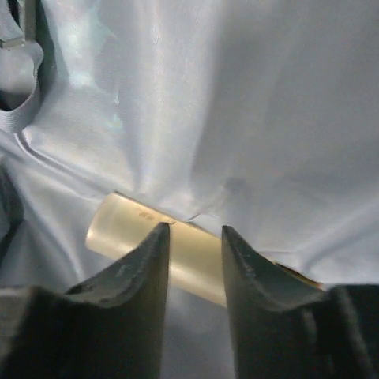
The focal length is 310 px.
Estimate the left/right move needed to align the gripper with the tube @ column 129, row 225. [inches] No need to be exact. Left 2 inches.
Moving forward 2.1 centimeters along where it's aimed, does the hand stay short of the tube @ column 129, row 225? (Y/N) Y.
